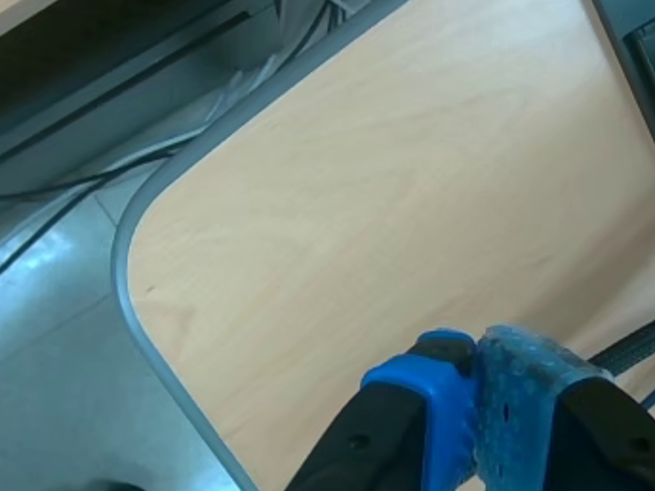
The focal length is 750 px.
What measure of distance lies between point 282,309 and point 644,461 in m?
0.265

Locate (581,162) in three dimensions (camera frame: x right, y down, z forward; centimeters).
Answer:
(11.3, -3.7, 32.8)

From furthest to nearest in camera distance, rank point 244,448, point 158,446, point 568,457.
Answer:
point 158,446
point 244,448
point 568,457

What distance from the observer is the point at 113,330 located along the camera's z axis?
3.697 ft

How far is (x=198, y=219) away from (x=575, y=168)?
0.545ft

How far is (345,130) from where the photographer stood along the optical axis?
0.324 meters

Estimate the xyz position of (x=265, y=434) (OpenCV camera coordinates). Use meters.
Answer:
(-0.029, 0.089, 0.349)

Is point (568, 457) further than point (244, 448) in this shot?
No

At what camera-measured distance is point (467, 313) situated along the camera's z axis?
0.339 m

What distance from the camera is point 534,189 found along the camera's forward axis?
0.330 metres

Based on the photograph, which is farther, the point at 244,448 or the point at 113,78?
the point at 113,78

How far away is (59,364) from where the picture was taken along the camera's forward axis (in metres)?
1.135

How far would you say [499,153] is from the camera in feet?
1.073

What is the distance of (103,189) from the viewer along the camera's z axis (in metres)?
1.089

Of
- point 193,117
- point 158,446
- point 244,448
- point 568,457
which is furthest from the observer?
point 158,446

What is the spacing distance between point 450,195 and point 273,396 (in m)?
0.122

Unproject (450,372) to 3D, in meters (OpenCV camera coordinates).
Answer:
(0.018, 0.018, 0.106)

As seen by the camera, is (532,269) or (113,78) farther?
(113,78)

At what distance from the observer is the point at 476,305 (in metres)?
0.338

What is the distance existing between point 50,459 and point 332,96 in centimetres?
102.3

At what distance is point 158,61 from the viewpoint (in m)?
0.556

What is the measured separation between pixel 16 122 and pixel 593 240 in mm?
372

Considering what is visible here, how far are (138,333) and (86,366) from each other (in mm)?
851
